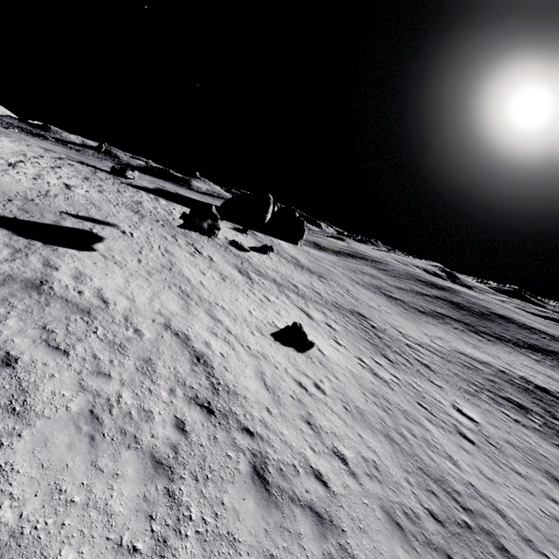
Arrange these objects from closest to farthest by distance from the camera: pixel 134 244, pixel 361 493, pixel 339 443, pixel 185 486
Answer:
pixel 185 486
pixel 361 493
pixel 339 443
pixel 134 244

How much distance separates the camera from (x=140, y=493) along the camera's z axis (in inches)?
212

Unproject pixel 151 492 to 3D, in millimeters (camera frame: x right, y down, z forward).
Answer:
(-2525, 4197, 5516)

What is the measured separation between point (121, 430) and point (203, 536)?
2773mm

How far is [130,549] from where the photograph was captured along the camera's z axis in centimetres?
462

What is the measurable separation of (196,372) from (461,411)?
1686 centimetres

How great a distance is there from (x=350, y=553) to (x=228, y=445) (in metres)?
3.65

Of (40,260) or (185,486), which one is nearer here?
(185,486)

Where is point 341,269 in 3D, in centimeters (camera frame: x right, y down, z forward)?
(1267, -204, 5669)

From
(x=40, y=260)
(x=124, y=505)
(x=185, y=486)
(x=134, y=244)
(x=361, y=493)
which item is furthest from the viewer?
(x=134, y=244)

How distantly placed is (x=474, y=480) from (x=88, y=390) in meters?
14.5

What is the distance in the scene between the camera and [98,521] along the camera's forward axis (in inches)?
186

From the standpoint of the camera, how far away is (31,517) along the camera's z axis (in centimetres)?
437

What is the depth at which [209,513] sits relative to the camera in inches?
225

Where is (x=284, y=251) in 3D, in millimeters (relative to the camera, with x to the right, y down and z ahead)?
(802, -4739, 46656)

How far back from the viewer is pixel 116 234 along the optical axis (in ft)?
55.4

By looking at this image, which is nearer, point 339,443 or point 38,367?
point 38,367

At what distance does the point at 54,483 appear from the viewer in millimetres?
4879

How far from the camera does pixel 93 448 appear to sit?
223 inches

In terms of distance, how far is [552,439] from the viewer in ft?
60.7

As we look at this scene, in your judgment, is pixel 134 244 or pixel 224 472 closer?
pixel 224 472

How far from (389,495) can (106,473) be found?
7.96m

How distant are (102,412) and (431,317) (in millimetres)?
46806
